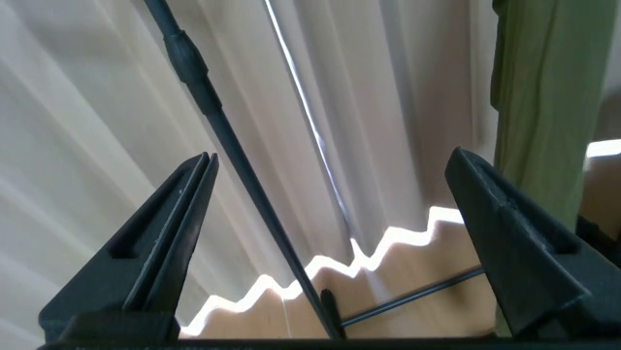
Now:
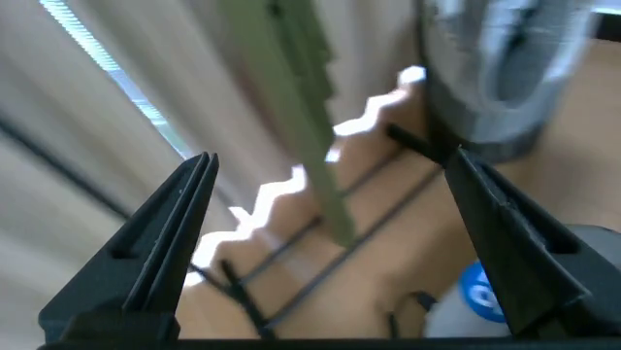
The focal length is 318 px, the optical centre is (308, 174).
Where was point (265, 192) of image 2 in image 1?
[388, 237]
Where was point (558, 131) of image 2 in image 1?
out of view
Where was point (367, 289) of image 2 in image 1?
out of view
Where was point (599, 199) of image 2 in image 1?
out of view
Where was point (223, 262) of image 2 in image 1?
[325, 293]
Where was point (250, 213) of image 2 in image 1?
[368, 253]
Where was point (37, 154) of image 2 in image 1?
[234, 156]
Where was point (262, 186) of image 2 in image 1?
[389, 229]
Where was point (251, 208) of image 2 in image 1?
[372, 250]
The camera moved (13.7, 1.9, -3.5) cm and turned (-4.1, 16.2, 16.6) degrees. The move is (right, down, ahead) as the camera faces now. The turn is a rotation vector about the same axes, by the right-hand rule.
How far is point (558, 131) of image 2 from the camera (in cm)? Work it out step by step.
Same point in image 1: out of view, so can't triangulate
Estimated depth ~ 99.2 cm
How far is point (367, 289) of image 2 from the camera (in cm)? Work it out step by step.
Same point in image 1: out of view, so can't triangulate
Estimated depth ~ 84.8 cm
